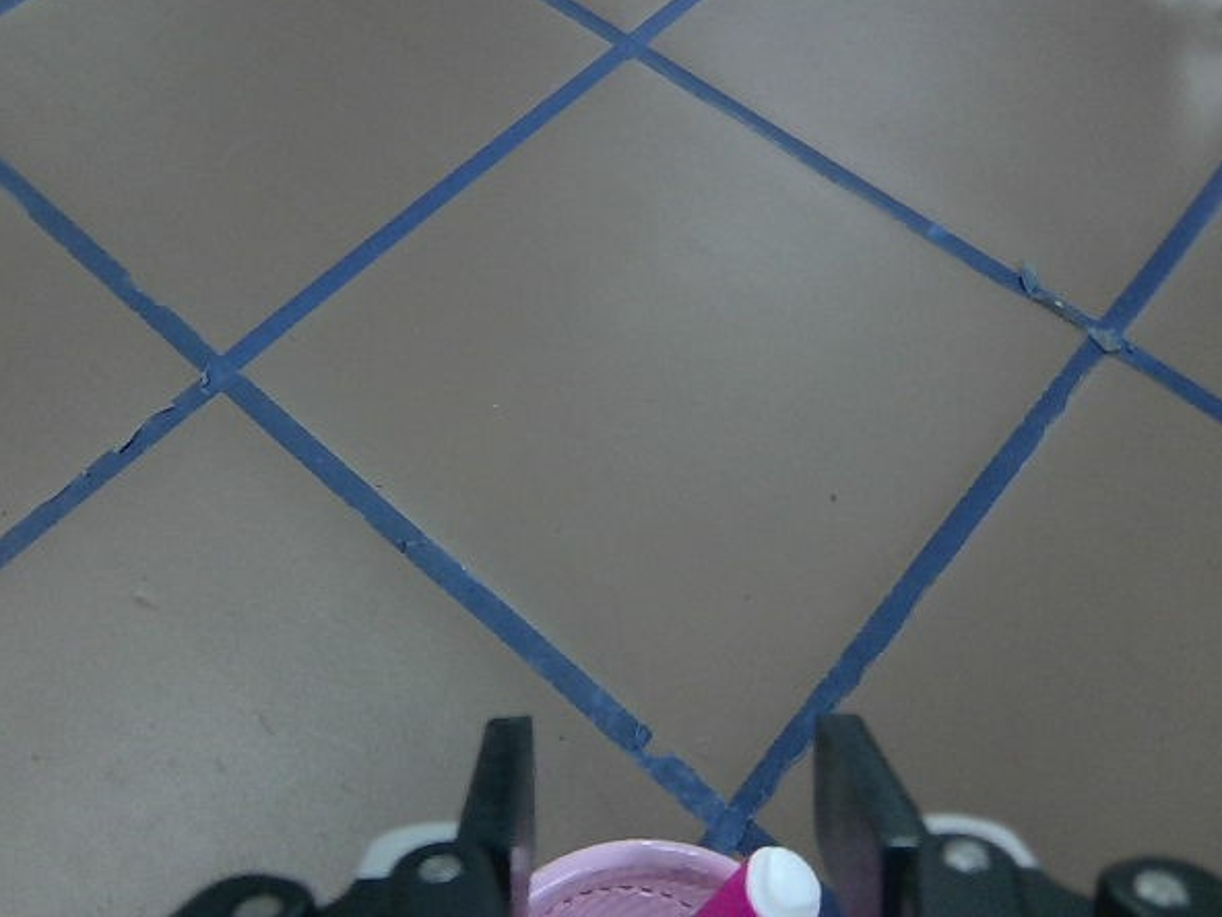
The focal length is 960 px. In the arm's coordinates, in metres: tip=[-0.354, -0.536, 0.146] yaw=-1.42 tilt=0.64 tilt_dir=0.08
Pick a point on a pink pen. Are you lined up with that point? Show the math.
Pink pen: pixel (773, 884)
Going straight down, the gripper lands at: (641, 825)
Offset right in the image ≈ 0.021 m
Offset up in the image ≈ -0.015 m
Image right, in the arm's axes = (cos(yaw), sin(yaw)) = (cos(-1.42), sin(-1.42)) = (0.150, -0.989)
Image up, in the arm's axes = (-sin(yaw), cos(yaw)) = (0.989, 0.150)
Move = offset right · image right + offset up · image up = 0.021 · (0.150, -0.989) + (-0.015) · (0.989, 0.150) = (-0.012, -0.023) m
Target = tip + move = (-0.354, -0.536) + (-0.012, -0.023) = (-0.366, -0.559) m
Length of the move = √((-0.012)² + (-0.023)²) = 0.026 m
Lined up (within 0.02 m)? 0.026 ≥ 0.02, so no
